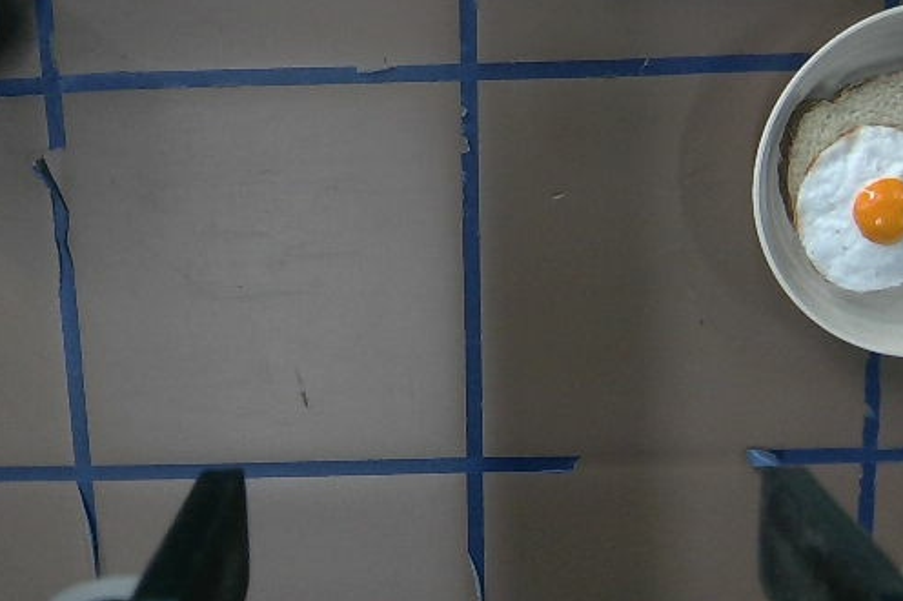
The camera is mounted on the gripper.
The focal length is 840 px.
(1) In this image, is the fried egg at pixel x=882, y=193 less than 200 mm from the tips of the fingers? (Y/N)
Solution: N
